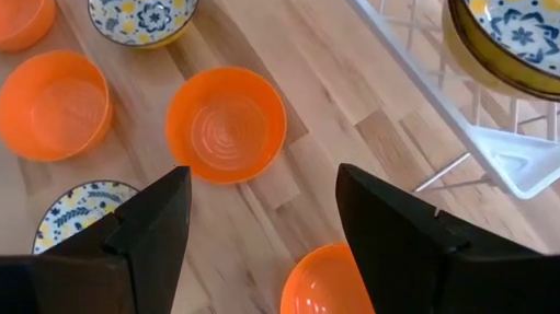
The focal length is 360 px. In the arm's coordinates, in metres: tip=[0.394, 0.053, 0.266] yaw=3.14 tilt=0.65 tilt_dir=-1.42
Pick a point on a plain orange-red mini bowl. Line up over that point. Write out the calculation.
Plain orange-red mini bowl: pixel (323, 288)
Spot straight below the gripper: (277, 211)
Error right in the image ~ 0.043 m
Error up in the image ~ -0.075 m
Image right, in the arm's axes = (cos(yaw), sin(yaw)) = (cos(3.14), sin(3.14)) = (-1.000, 0.002)
Image up, in the arm's axes = (-sin(yaw), cos(yaw)) = (-0.002, -1.000)
Move = error right * image right + error up * image up = 0.043 * (-1.000, 0.002) + (-0.075) * (-0.002, -1.000) = (-0.043, 0.075) m
Goal = tip + move = (0.394, 0.053) + (-0.043, 0.075) = (0.351, 0.128) m
Distance to move = sqrt((-0.043)**2 + 0.075**2) = 0.086 m
Already lined up (within 0.02 m)? 0.086 >= 0.02, so no
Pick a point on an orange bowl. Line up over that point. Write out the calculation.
Orange bowl: pixel (226, 116)
Spot straight below the gripper: (277, 211)
Error right in the image ~ -0.054 m
Error up in the image ~ 0.102 m
Image right, in the arm's axes = (cos(yaw), sin(yaw)) = (cos(3.14), sin(3.14)) = (-1.000, 0.002)
Image up, in the arm's axes = (-sin(yaw), cos(yaw)) = (-0.002, -1.000)
Move = error right * image right + error up * image up = -0.054 * (-1.000, 0.002) + 0.102 * (-0.002, -1.000) = (0.054, -0.102) m
Goal = tip + move = (0.394, 0.053) + (0.054, -0.102) = (0.448, -0.049) m
Distance to move = sqrt(0.054**2 + (-0.102)**2) = 0.115 m
Already lined up (within 0.02 m)? 0.115 >= 0.02, so no
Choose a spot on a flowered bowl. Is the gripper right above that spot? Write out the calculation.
Flowered bowl: pixel (92, 199)
Spot straight below the gripper: (277, 211)
Error right in the image ~ -0.184 m
Error up in the image ~ 0.009 m
Image right, in the arm's axes = (cos(yaw), sin(yaw)) = (cos(3.14), sin(3.14)) = (-1.000, 0.002)
Image up, in the arm's axes = (-sin(yaw), cos(yaw)) = (-0.002, -1.000)
Move = error right * image right + error up * image up = -0.184 * (-1.000, 0.002) + 0.009 * (-0.002, -1.000) = (0.184, -0.009) m
Goal = tip + move = (0.394, 0.053) + (0.184, -0.009) = (0.578, 0.044) m
Distance to move = sqrt(0.184**2 + (-0.009)**2) = 0.184 m
Lined up (within 0.02 m)? 0.184 >= 0.02, so no
